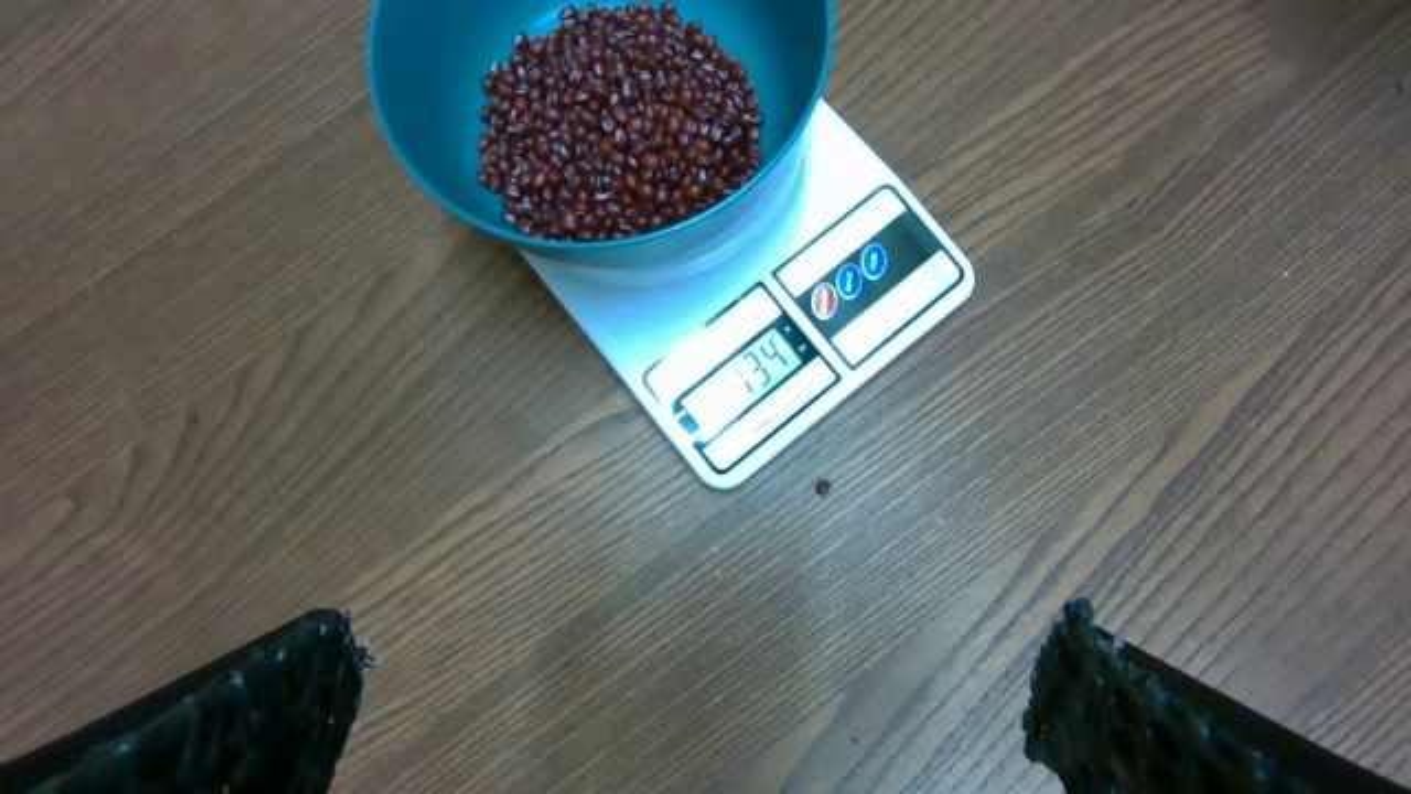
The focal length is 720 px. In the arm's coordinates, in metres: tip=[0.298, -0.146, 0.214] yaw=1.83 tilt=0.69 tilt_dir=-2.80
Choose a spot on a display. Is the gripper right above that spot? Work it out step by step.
Display: pixel (757, 362)
Going straight down, the gripper lands at: (737, 593)
Gap right in the picture ≈ 0.009 m
Gap up in the picture ≈ 0.096 m
Picture right, in the arm's axes = (cos(yaw), sin(yaw)) = (cos(1.83), sin(1.83)) = (-0.256, 0.967)
Picture up, in the arm's axes = (-sin(yaw), cos(yaw)) = (-0.967, -0.256)
Move = gap right · picture right + gap up · picture up = 0.009 · (-0.256, 0.967) + 0.096 · (-0.967, -0.256) = (-0.095, -0.016) m
Target = tip + move = (0.298, -0.146) + (-0.095, -0.016) = (0.203, -0.162) m
Distance to move = √((-0.095)² + (-0.016)²) = 0.096 m
Lined up (within 0.02 m)? 0.096 ≥ 0.02, so no
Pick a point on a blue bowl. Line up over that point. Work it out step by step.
Blue bowl: pixel (600, 111)
Going straight down, the gripper lands at: (737, 593)
Gap right in the picture ≈ -0.055 m
Gap up in the picture ≈ 0.194 m
Picture right, in the arm's axes = (cos(yaw), sin(yaw)) = (cos(1.83), sin(1.83)) = (-0.256, 0.967)
Picture up, in the arm's axes = (-sin(yaw), cos(yaw)) = (-0.967, -0.256)
Move = gap right · picture right + gap up · picture up = -0.055 · (-0.256, 0.967) + 0.194 · (-0.967, -0.256) = (-0.174, -0.103) m
Target = tip + move = (0.298, -0.146) + (-0.174, -0.103) = (0.124, -0.249) m
Distance to move = √((-0.174)² + (-0.103)²) = 0.202 m
Lined up before the move (within 0.02 m)? 0.202 ≥ 0.02, so no
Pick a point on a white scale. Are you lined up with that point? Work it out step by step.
White scale: pixel (849, 287)
Going straight down, the gripper lands at: (737, 593)
Gap right in the picture ≈ 0.050 m
Gap up in the picture ≈ 0.130 m
Picture right, in the arm's axes = (cos(yaw), sin(yaw)) = (cos(1.83), sin(1.83)) = (-0.256, 0.967)
Picture up, in the arm's axes = (-sin(yaw), cos(yaw)) = (-0.967, -0.256)
Move = gap right · picture right + gap up · picture up = 0.050 · (-0.256, 0.967) + 0.130 · (-0.967, -0.256) = (-0.139, 0.015) m
Target = tip + move = (0.298, -0.146) + (-0.139, 0.015) = (0.159, -0.131) m
Distance to move = √((-0.139)² + 0.015²) = 0.140 m
Lined up (within 0.02 m)? 0.140 ≥ 0.02, so no
